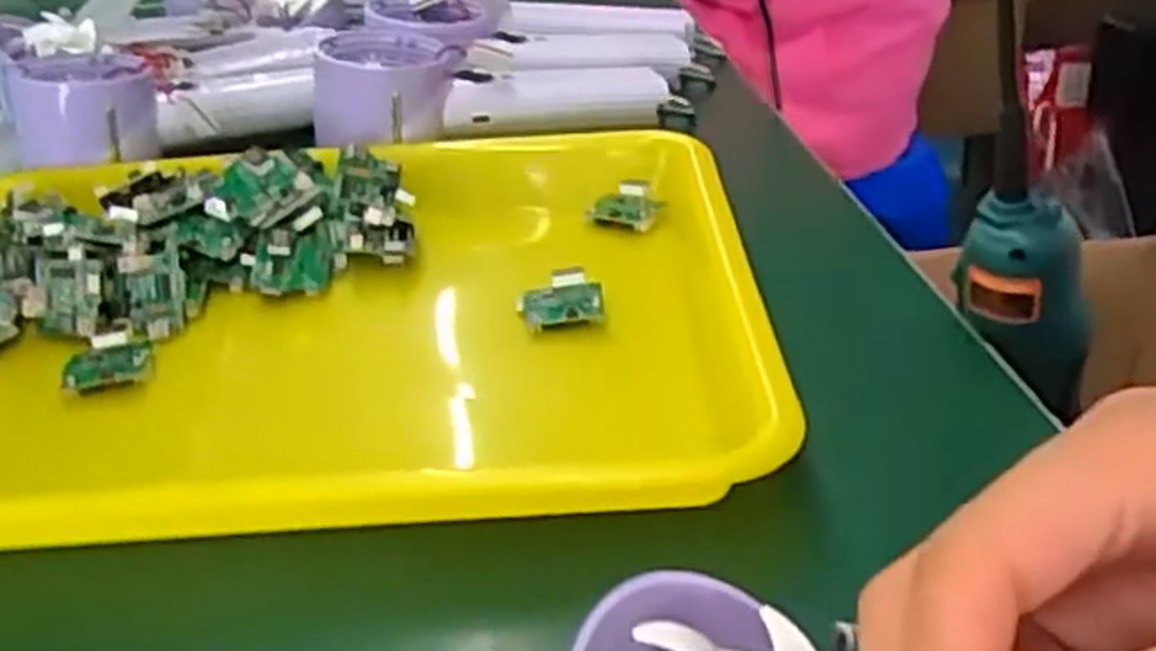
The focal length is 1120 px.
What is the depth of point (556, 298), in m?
0.415
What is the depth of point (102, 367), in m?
0.398
